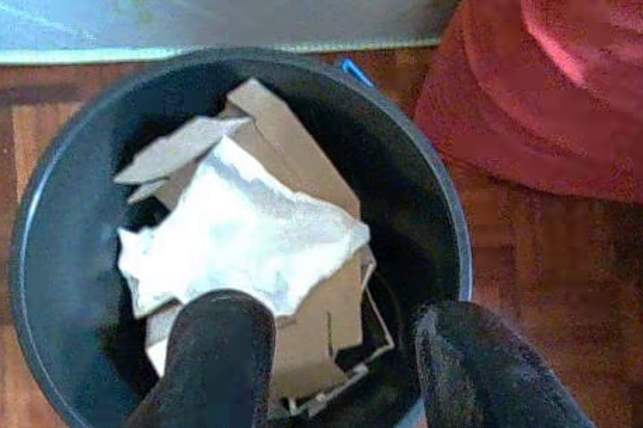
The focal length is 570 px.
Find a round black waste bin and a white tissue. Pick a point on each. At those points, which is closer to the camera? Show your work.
Round black waste bin: at (80, 333), depth ~ 43.9 cm
White tissue: at (254, 236), depth ~ 48.6 cm
Depths: 43.9 < 48.6
Closer to the camera: round black waste bin
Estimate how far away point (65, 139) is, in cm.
37.2
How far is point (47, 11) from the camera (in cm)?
56.9
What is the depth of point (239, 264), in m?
0.487
